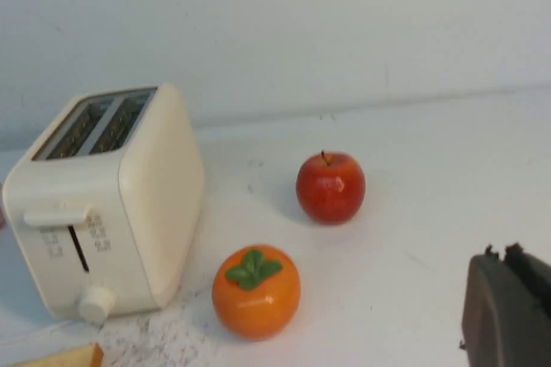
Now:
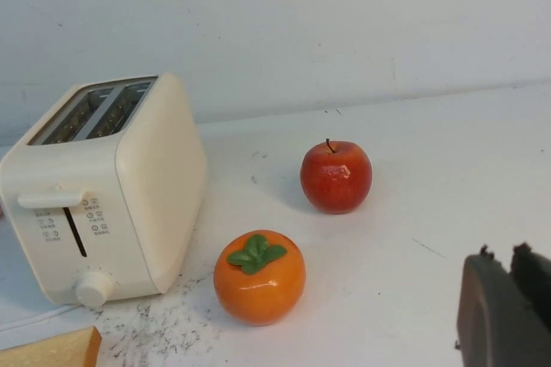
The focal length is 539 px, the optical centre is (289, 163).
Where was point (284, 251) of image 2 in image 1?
[280, 267]
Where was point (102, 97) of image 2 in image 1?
[102, 109]
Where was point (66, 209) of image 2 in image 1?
[70, 227]
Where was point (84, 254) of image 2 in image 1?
[86, 270]
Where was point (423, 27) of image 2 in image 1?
[417, 35]
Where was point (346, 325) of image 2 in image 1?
[341, 338]
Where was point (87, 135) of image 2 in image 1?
[90, 150]
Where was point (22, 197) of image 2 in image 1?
[28, 214]
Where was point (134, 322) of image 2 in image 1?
[134, 336]
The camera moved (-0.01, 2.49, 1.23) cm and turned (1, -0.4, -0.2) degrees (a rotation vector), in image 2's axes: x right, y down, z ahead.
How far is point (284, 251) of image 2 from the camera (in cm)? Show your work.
Match in image 1: (280, 267)
Lens distortion: small
With the camera's turn undone = (280, 267) rotated by (-1, 0.4, 0.2) degrees = (283, 277)
Parallax in y = 277 - 251 = 26 px
Pixels from centre = 277 - 163 = 114 px
Depth = (focal length × move down - pixels from centre × move ahead) / parallax = (539 × 2.49 - 114 × 1.23) / 26 = (1342.11 - 140.22) / 26 = 1201.89 / 26 = 46.2 cm
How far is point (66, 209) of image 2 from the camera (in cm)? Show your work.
Match in image 1: (70, 227)
Lens distortion: small
With the camera's turn undone = (70, 227) rotated by (-1, 0.4, 0.2) degrees = (74, 236)
Parallax in y = 236 - 209 = 27 px
Pixels from centre = 236 - 163 = 73 px
Depth = (focal length × move down - pixels from centre × move ahead) / parallax = (539 × 2.49 - 73 × 1.23) / 27 = (1342.11 - 89.79) / 27 = 1252.32 / 27 = 46.4 cm
